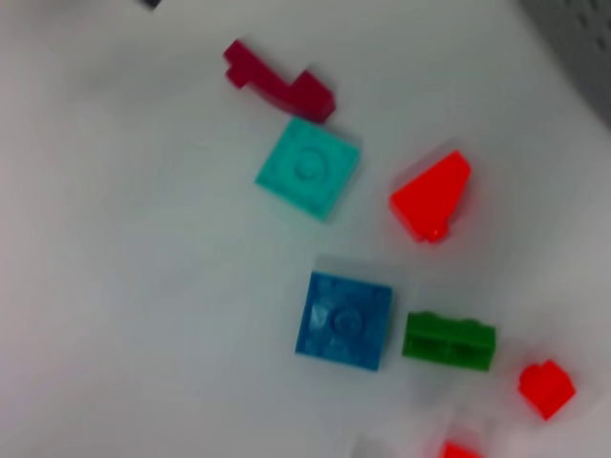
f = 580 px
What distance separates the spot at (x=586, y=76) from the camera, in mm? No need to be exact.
220 mm, roughly.
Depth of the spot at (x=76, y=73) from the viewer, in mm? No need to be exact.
Maybe 262 mm.
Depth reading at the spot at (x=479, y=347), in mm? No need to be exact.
Depth: 210 mm.
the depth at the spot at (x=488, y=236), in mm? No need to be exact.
228 mm.
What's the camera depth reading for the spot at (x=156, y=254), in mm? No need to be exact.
Roughly 241 mm.
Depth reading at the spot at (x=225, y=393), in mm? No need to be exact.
Maybe 226 mm.
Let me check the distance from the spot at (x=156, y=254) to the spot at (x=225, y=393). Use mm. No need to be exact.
Somewhere around 64 mm.
